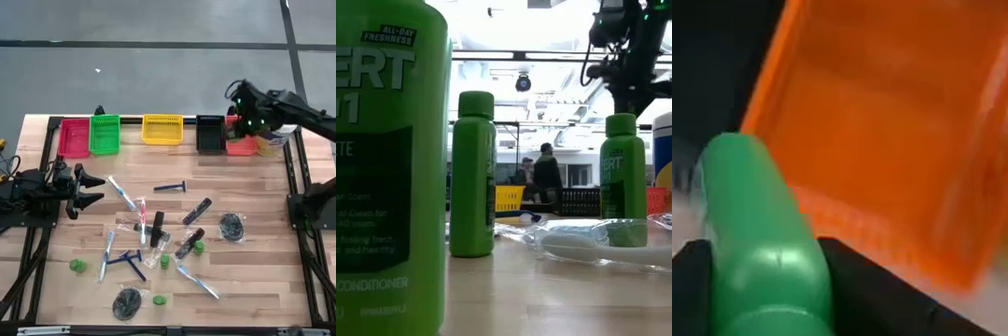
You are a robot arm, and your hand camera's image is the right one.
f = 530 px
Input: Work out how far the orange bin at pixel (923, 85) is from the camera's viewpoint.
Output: 0.281 meters
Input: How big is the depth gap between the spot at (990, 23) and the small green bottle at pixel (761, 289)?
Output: 0.198 meters
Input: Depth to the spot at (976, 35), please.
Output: 0.281 meters
